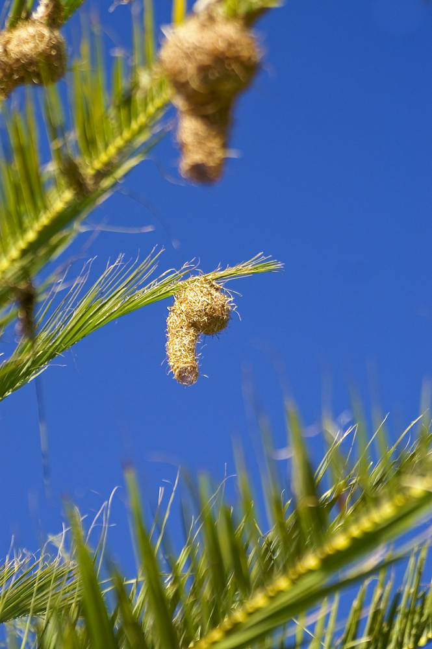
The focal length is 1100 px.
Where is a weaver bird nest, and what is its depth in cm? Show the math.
Pixel: (207, 86)
Edges: (198, 181), (214, 12)
Size in the image = √((214 − 198)² + (181 − 12)²) = 170 px
Physical size ≈ 23.0 cm
Distance = focal length × physical size ÷ size in the image = 1100 × 23.0 ÷ 170 = 148.8 cm
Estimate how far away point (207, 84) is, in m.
1.49
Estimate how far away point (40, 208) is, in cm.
161.7
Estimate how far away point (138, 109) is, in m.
1.61
